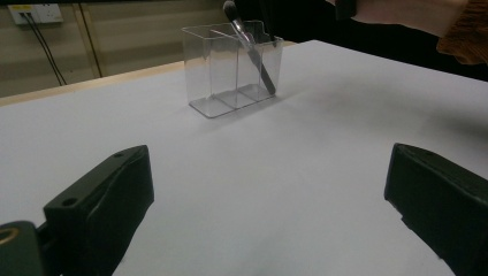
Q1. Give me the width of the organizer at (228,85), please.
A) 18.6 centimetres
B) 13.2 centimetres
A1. B

